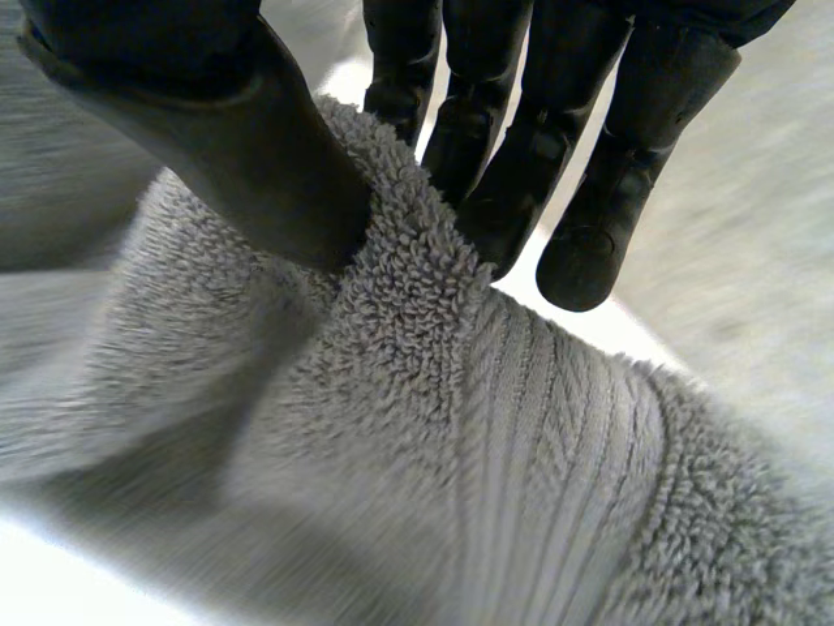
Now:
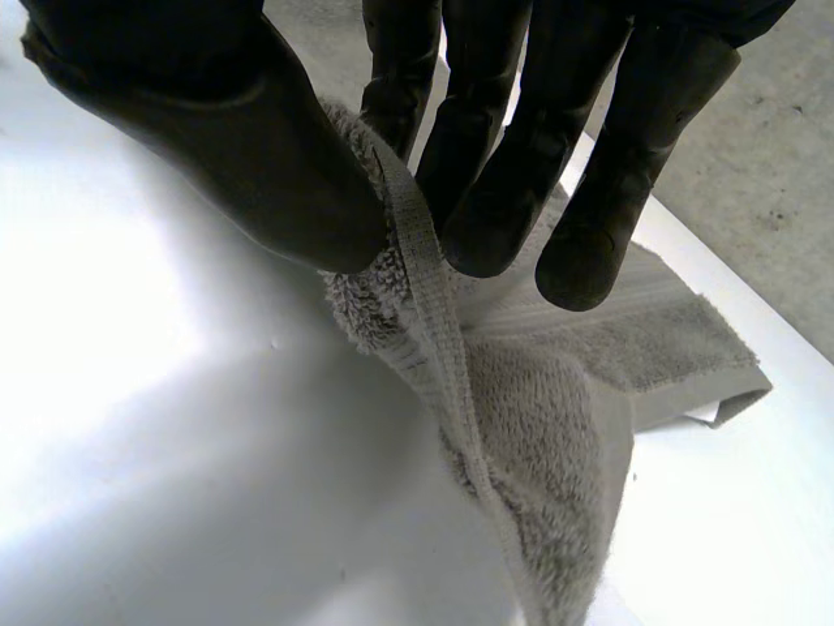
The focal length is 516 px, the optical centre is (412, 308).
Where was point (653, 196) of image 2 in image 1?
[612, 298]
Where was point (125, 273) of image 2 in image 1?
out of view
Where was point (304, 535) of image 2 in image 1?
out of view
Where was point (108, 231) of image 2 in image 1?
out of view
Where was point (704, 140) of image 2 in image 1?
[657, 246]
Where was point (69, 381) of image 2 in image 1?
out of view
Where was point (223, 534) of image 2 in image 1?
out of view
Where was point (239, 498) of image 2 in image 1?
out of view
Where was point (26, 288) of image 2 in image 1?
out of view
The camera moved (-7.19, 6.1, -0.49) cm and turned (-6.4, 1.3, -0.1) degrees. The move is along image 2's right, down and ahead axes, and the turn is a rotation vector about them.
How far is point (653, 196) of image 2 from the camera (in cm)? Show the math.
Same point in image 1: (612, 298)
Lens distortion: small
Corrected for the turn = (612, 298) rotated by (6.4, -1.3, 0.1) degrees = (600, 241)
Parallax in x = 600 - 653 = -53 px
Pixels from centre = 600 - 412 = 188 px
Depth = (focal length * move right - pixels from centre * move ahead) / parallax = (516 * (-7.19) - 188 * (-0.49)) / (-53) = (-3710.04 - (-92.12)) / (-53) = -3617.92 / (-53) = 68.3 cm
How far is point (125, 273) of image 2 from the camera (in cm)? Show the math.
Same point in image 1: out of view, so can't triangulate
Depth by eye ≈ 19.8 cm
